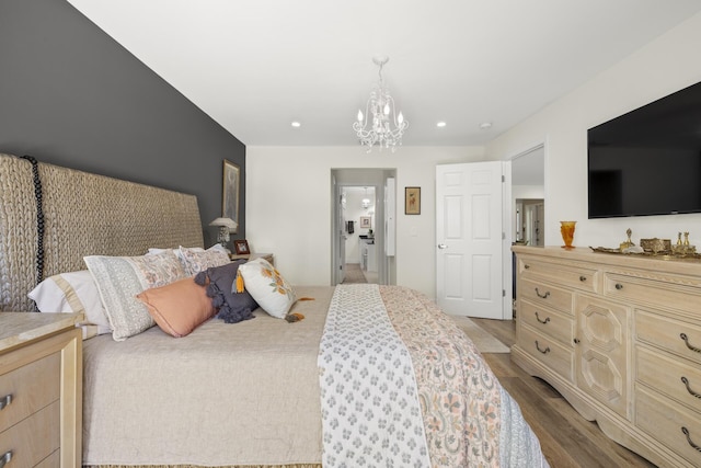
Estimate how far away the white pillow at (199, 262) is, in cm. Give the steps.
Edge pixels: (181, 265), (224, 249)
Real size ≈ 31.3 cm
Size in pixels = √((224 - 181)² + (265 - 249)²) = 46 px
Focal length ≈ 270 px
Depth = focal length · real size / size in pixels = 270 · 31.3 / 46 = 183.7 cm
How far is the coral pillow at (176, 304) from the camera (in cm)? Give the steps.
Edge pixels: (155, 287), (188, 334)
Real size ≈ 27.7 cm
Size in pixels = √((188 - 155)² + (334 - 287)²) = 57 px
Depth = focal length · real size / size in pixels = 270 · 27.7 / 57 = 131.2 cm
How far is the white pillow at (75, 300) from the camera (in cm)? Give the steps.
Edge pixels: (65, 272), (88, 338)
Real size ≈ 32.0 cm
Size in pixels = √((88 - 65)² + (338 - 272)²) = 70 px
Depth = focal length · real size / size in pixels = 270 · 32.0 / 70 = 123.4 cm
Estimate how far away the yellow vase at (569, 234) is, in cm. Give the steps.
Edge pixels: (568, 221), (568, 249)
Real size ≈ 22.1 cm
Size in pixels = 249 - 221 = 28 px
Depth = focal length · real size / size in pixels = 270 · 22.1 / 28 = 213.1 cm
